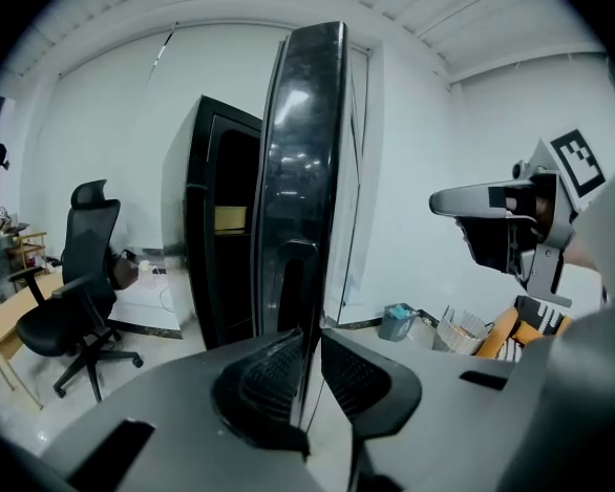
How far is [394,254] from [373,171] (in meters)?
0.65

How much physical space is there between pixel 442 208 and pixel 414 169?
4.163 feet

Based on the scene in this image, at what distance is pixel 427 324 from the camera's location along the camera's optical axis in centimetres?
128.9

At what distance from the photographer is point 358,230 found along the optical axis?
1137 mm

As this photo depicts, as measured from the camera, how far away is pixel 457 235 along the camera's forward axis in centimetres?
129.5

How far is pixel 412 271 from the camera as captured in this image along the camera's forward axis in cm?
123.4

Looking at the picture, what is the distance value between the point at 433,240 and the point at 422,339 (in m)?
0.90

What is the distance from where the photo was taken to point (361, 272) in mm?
1121

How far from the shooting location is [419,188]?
107.2 centimetres

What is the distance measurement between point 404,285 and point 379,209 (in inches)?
29.31

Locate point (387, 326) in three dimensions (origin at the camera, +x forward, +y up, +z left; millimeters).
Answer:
(1057, -623, -616)

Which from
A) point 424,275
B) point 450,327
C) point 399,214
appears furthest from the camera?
point 424,275

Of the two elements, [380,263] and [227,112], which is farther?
[380,263]

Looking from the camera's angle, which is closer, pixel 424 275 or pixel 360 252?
pixel 360 252

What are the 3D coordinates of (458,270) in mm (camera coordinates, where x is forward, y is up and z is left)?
(1405, -274, -1748)

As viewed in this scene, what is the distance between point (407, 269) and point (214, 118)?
1.48 meters

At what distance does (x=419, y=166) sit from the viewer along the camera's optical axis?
3.378 ft

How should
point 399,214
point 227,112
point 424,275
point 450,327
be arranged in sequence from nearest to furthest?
1. point 227,112
2. point 450,327
3. point 399,214
4. point 424,275

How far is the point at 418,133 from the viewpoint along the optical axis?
0.96 metres

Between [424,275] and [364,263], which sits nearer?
[364,263]

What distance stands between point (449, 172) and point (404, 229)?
832 mm

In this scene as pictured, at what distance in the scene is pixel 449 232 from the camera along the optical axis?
1.25 meters

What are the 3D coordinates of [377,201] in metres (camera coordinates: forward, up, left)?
(1.014, 0.305, -0.478)
